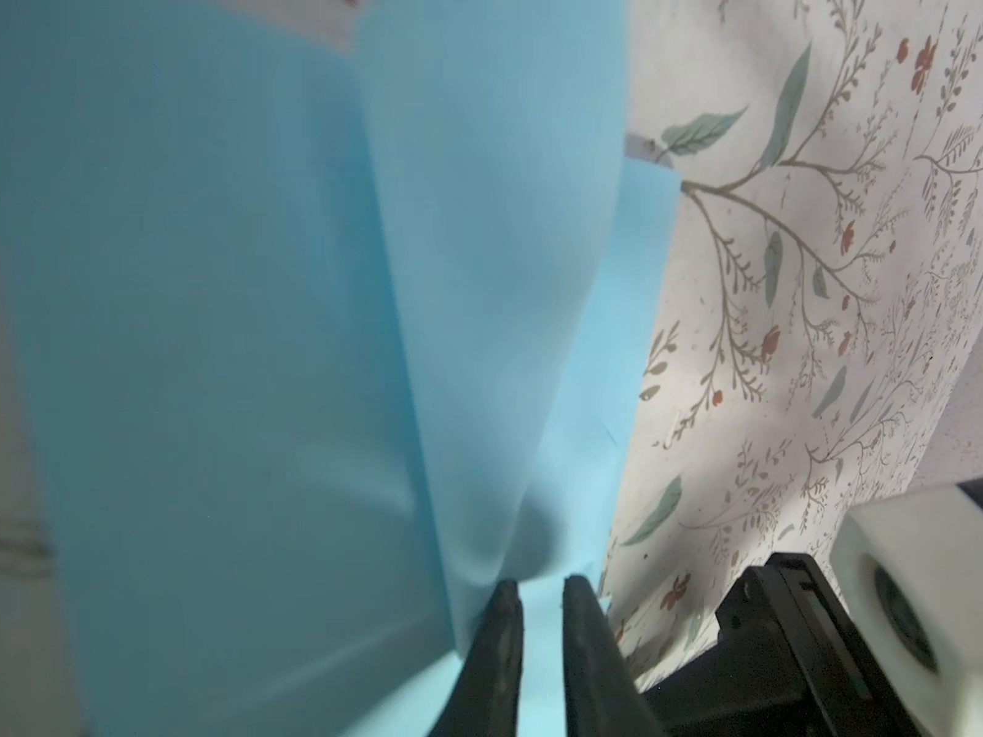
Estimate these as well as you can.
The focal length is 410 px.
To grasp the blue paper at (214, 357), the jaws have to slide left.
